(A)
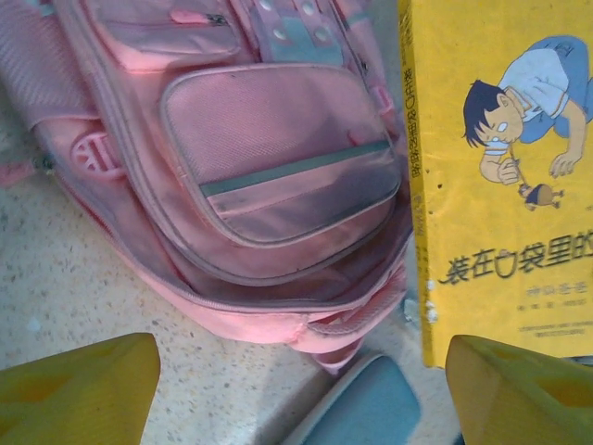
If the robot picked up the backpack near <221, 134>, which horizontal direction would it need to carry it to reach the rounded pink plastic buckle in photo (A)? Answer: left
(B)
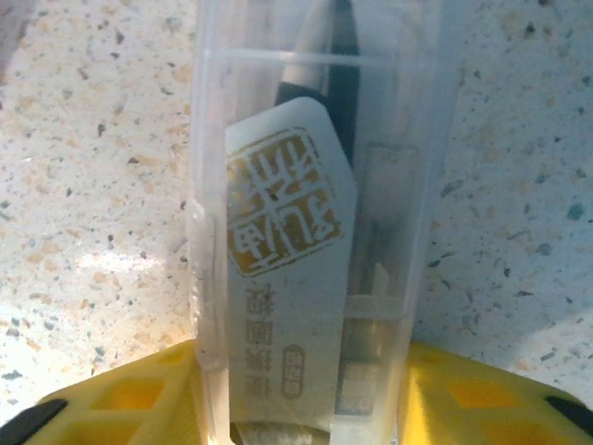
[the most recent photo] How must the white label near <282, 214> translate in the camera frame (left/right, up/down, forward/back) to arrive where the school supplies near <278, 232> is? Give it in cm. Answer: left by 0.1 cm, down by 0.3 cm, forward by 0.1 cm
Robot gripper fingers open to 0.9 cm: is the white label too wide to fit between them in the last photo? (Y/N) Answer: Y
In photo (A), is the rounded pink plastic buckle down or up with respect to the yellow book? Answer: down
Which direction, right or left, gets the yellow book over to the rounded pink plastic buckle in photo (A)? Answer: left
